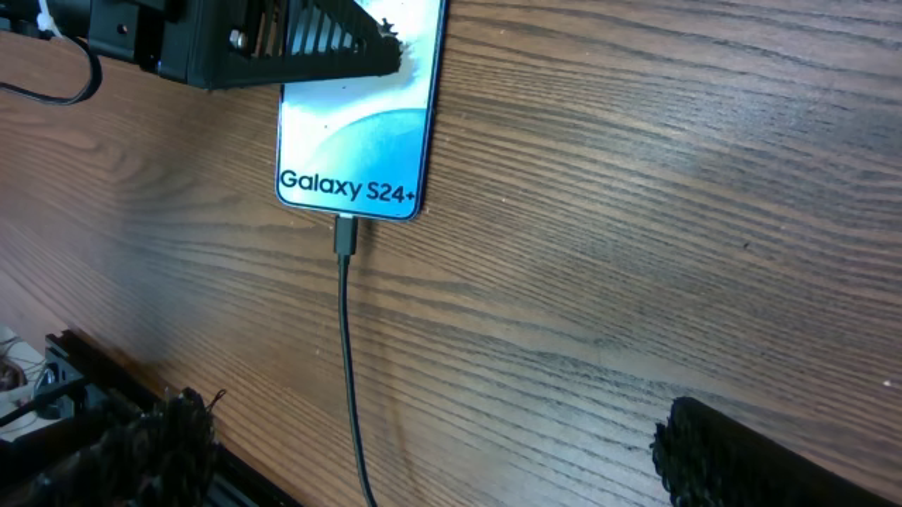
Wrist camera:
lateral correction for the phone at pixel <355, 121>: Left.
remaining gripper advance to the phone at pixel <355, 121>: 17 centimetres.
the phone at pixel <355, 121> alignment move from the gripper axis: Left by 5 centimetres, then up by 3 centimetres.
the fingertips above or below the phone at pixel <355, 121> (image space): Below.
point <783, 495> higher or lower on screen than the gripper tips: Lower.
